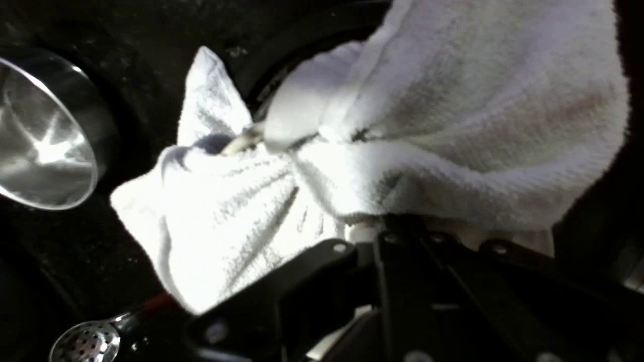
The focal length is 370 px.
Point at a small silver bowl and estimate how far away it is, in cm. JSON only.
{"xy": [59, 139], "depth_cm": 27.9}
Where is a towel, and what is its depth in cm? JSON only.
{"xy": [450, 122], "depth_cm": 12.6}
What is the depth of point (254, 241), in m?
0.17
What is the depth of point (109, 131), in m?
0.24
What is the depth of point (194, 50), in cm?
22.1
